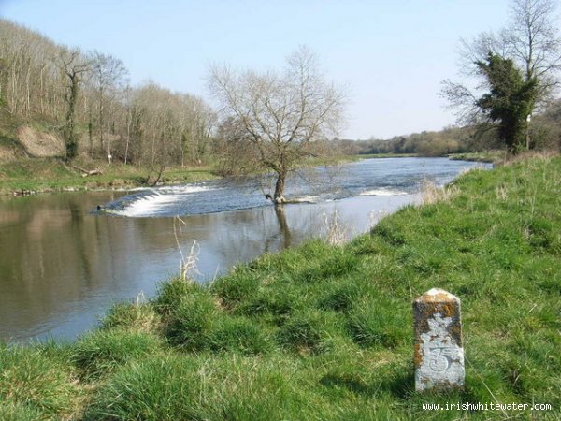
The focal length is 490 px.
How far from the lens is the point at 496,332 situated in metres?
4.80

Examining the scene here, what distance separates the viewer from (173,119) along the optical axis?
6662cm

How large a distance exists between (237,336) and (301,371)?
112cm

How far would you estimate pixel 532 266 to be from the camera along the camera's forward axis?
645cm

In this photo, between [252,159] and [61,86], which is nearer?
[252,159]

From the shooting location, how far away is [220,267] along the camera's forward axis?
37.8 ft

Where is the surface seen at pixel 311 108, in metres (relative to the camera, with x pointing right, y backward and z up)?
(1.68, -26.31, 5.45)

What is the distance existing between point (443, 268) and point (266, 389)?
4.01 m

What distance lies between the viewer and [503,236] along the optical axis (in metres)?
7.71

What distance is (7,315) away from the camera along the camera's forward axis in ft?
29.0

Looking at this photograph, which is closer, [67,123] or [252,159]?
[252,159]

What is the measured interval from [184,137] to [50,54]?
2106 cm

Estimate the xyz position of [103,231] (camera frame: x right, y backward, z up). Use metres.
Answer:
(-6.74, -18.64, -0.80)

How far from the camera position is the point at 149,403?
3324 mm

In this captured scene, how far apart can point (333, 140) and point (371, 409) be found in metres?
24.5

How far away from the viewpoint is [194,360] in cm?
398

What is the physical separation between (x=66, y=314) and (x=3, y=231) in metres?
12.4

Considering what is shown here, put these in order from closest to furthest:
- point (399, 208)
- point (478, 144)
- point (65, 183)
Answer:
point (399, 208) → point (478, 144) → point (65, 183)

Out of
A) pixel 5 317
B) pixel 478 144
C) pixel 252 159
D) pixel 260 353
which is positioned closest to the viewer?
pixel 260 353

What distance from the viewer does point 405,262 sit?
688 centimetres

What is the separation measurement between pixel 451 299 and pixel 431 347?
0.36 meters

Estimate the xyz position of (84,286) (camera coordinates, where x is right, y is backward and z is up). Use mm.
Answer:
(-4243, -10617, -1651)

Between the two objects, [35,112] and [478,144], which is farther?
[35,112]
